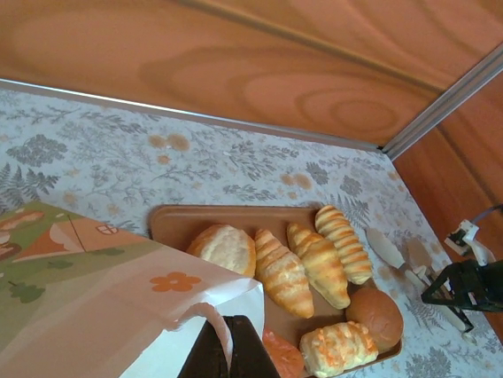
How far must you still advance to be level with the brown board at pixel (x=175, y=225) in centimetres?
36.4 centimeters
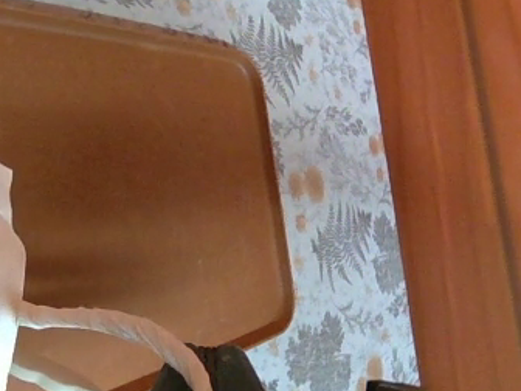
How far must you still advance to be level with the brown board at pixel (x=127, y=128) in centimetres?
35.7 centimeters
